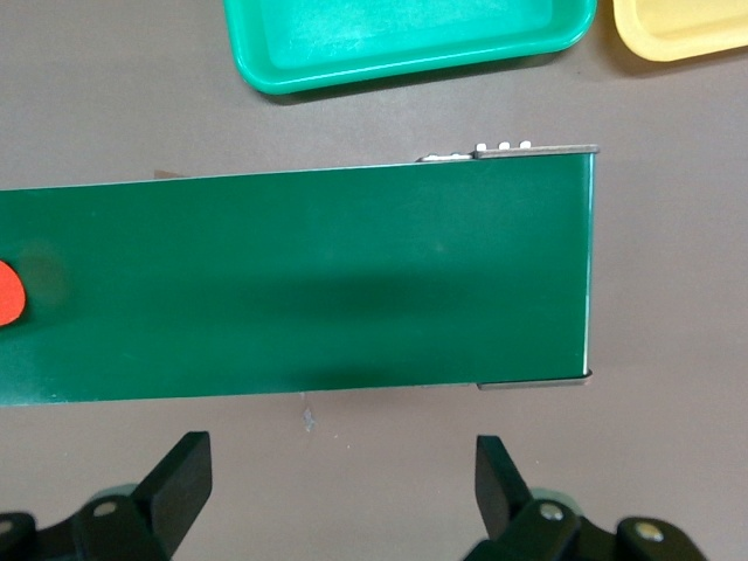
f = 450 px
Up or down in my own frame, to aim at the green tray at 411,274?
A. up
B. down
A
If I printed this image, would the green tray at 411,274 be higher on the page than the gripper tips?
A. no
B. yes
B
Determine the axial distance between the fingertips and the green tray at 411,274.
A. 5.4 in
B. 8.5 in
A
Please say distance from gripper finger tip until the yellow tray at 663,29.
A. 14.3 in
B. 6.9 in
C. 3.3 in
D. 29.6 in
A
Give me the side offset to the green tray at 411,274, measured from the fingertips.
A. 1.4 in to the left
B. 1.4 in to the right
B
